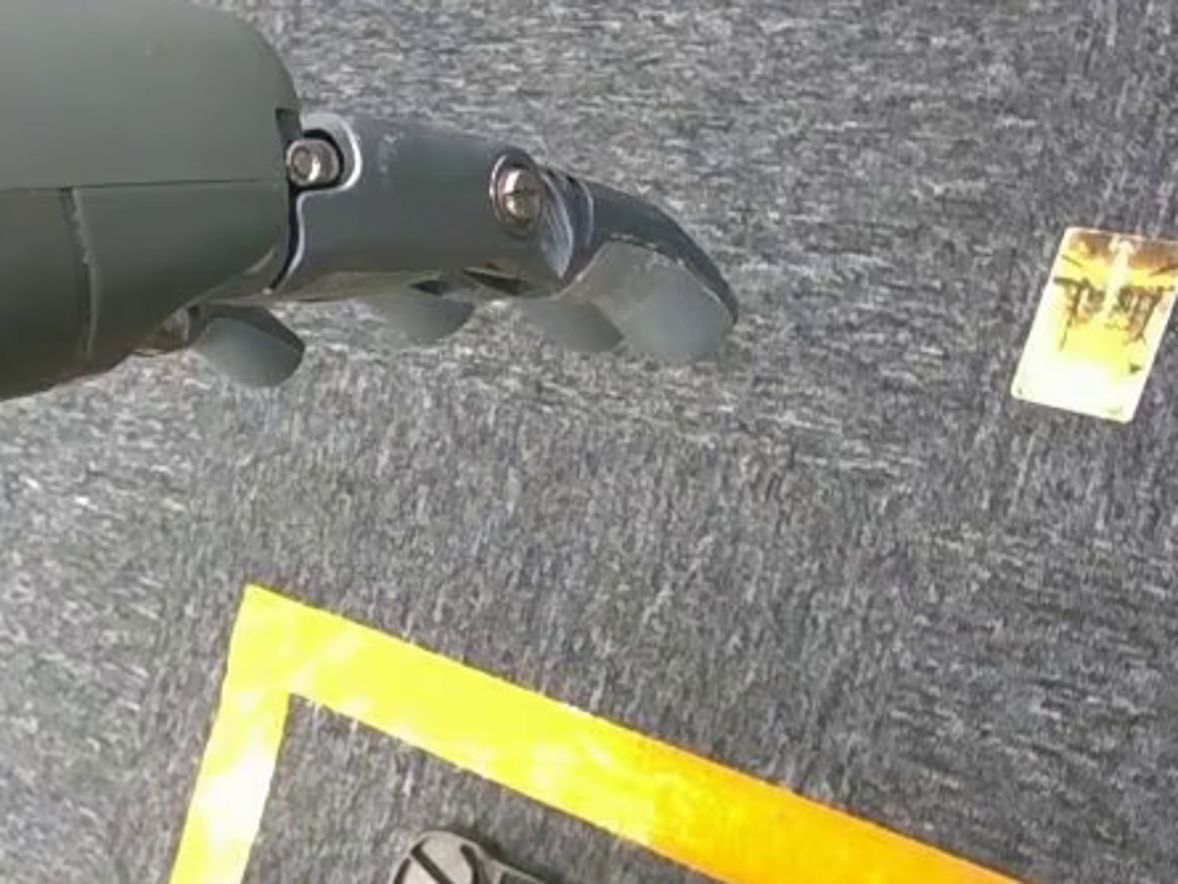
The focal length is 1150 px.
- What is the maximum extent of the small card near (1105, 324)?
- Roughly 0.082m at its longest.
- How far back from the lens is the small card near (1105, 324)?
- Maybe 0.508m.
